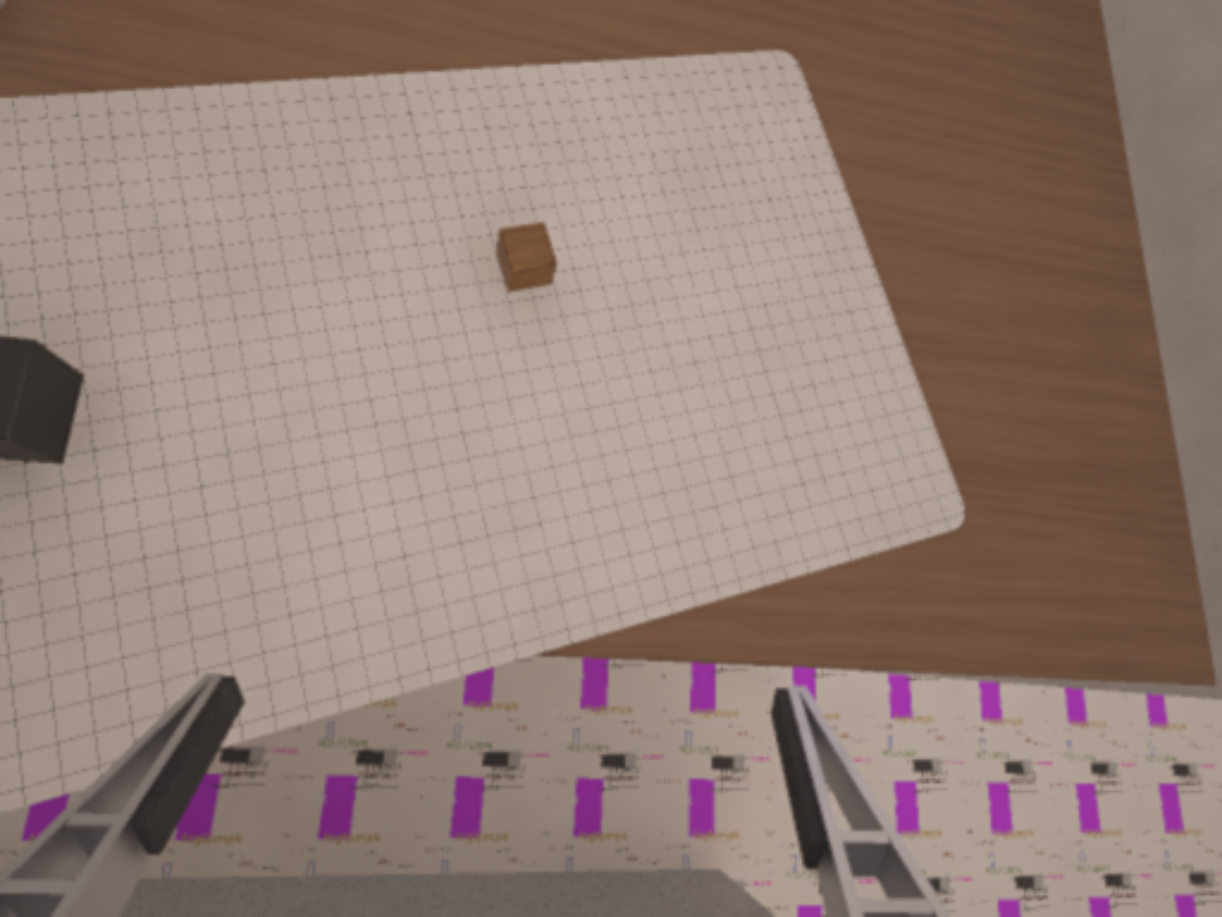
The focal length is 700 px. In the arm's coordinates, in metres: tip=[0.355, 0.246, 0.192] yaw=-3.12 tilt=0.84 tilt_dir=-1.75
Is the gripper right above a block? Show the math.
Block: pixel (526, 256)
Going straight down, the gripper lands at: (471, 660)
Gap right in the image: about 0.012 m
Gap up in the image: about 0.191 m
Image right, in the arm's axes = (cos(yaw), sin(yaw)) = (cos(-3.12), sin(-3.12)) = (-1.000, -0.022)
Image up, in the arm's axes = (-sin(yaw), cos(yaw)) = (0.022, -1.000)
Move = gap right * image right + gap up * image up = 0.012 * (-1.000, -0.022) + 0.191 * (0.022, -1.000) = (-0.008, -0.191) m
New position = tip + move = (0.355, 0.246) + (-0.008, -0.191) = (0.347, 0.055) m
Distance to move = sqrt((-0.008)^2 + (-0.191)^2) = 0.191 m
Lined up (within 0.02 m)? 0.191 >= 0.02, so no
